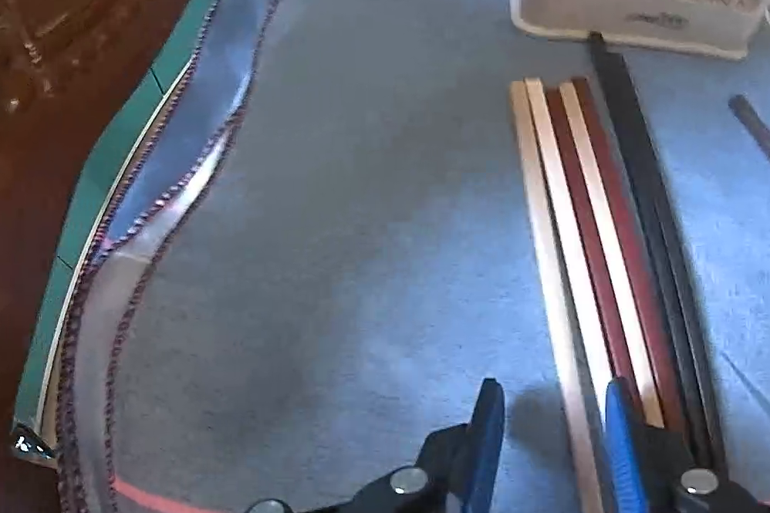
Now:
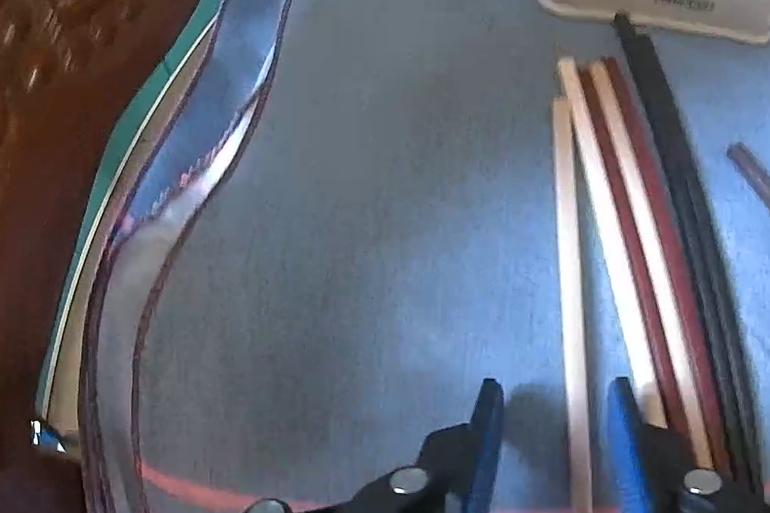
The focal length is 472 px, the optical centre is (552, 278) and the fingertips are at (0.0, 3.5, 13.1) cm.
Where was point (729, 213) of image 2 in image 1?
[699, 232]
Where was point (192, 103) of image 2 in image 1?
[170, 130]
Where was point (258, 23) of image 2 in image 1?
[237, 47]
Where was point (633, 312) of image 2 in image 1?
[598, 335]
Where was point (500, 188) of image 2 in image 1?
[475, 210]
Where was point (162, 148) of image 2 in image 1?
[139, 175]
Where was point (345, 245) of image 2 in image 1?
[322, 264]
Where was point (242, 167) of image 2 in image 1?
[216, 192]
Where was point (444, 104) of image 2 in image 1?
[421, 127]
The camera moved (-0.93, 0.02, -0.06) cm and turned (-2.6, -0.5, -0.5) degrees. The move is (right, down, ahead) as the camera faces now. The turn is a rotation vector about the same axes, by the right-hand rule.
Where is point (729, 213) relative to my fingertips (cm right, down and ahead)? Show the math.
Same point in image 1: (699, 232)
Lens distortion: too large to triangulate
Depth ~ 15.9 cm
Right of the camera ~ 6.3 cm
Down from the camera ~ -2.3 cm
From the fingertips = (right, down, depth) - fingertips = (6.3, -2.3, 15.9) - (0.0, 3.5, 13.1) = (6.3, -5.8, 2.8) cm
Is that point where the fingertips would close? no
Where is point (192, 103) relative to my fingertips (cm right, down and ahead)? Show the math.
Same point in image 1: (170, 130)
Lens distortion: too large to triangulate
Depth ~ 13.3 cm
Right of the camera ~ -13.9 cm
Down from the camera ~ -6.7 cm
From the fingertips = (right, down, depth) - fingertips = (-13.9, -6.7, 13.3) - (0.0, 3.5, 13.1) = (-13.9, -10.2, 0.2) cm
Is that point where the fingertips would close? no
